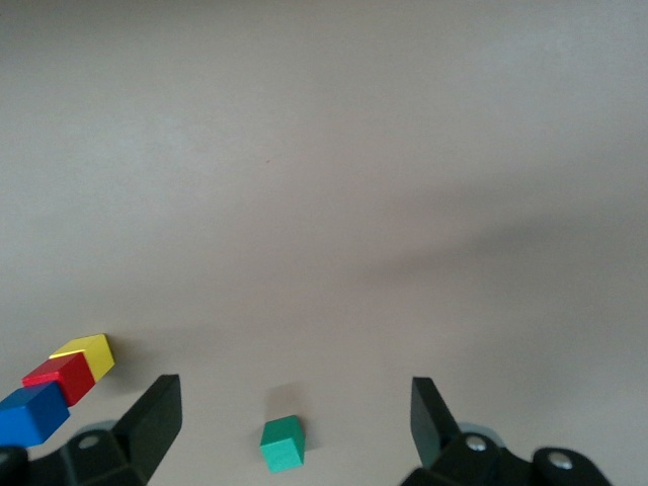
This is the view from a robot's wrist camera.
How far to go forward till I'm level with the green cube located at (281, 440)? Roughly 34.5 centimeters.
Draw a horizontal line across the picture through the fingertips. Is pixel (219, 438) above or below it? In the picture, pixel (219, 438) is below the fingertips.
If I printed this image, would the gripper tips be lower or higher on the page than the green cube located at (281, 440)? The gripper tips are higher in the image.
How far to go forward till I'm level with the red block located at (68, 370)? Roughly 29.6 centimeters.
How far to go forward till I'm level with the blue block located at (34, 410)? Roughly 23.9 centimeters.
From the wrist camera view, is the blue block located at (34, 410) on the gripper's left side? Yes
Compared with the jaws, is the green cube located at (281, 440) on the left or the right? I'm going with left.
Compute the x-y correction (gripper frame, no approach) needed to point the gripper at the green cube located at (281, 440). It's 4.7 centimeters to the left and 25.2 centimeters down in the gripper's frame.
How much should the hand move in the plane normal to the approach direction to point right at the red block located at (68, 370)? The in-plane displacement from the gripper axis to the red block located at (68, 370) amounts to 29.9 centimeters to the left and 12.7 centimeters down.
